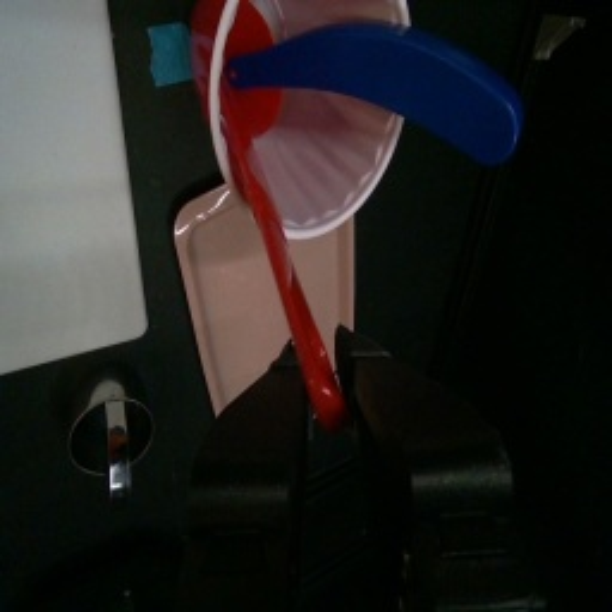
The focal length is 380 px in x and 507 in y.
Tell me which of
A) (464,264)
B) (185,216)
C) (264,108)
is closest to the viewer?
(264,108)

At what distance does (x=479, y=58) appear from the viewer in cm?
34.1

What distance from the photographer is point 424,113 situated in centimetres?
15.1

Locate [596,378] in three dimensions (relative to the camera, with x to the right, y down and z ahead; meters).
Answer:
(0.260, 0.049, 0.334)

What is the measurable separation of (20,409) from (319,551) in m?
0.400

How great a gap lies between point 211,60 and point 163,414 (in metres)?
0.254

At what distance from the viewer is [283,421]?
84 millimetres

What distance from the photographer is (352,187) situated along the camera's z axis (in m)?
0.194

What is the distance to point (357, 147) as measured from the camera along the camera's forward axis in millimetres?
198

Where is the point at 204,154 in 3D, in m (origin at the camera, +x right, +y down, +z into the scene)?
(-0.072, -0.079, 0.259)

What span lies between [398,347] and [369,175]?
0.290m

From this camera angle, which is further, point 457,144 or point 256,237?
point 256,237

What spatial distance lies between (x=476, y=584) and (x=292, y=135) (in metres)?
0.197

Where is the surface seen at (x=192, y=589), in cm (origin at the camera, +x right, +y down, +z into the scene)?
(-2.0, 3.6, 6.4)

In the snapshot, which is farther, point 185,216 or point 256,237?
point 256,237

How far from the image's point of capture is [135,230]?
0.256 meters

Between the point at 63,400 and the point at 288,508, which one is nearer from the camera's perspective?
the point at 288,508

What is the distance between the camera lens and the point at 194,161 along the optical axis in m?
0.258

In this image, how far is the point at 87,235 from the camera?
0.794ft

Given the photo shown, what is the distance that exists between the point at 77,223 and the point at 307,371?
20.5 cm

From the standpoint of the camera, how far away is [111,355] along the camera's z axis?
283 mm

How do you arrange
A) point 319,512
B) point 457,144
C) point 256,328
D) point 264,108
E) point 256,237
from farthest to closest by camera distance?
point 319,512
point 256,328
point 256,237
point 264,108
point 457,144

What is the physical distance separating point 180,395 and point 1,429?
12.6 cm
